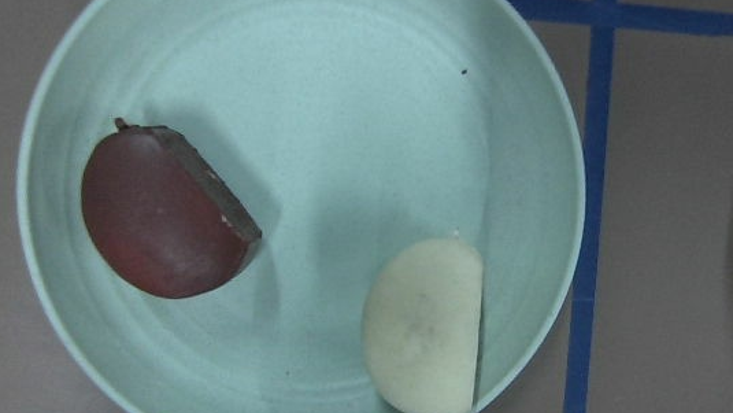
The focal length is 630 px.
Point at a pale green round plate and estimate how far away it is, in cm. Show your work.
Location: (319, 7)
Opposite edges: (17, 192), (584, 192)
Apparent size = 584 − 17 = 567 px
Actual size ≈ 19.8 cm
Distance = focal length × actual size ÷ apparent size = 630 × 19.8 ÷ 567 = 22.0 cm
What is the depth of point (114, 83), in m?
0.230
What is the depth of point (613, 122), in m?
0.259
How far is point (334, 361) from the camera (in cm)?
25.5
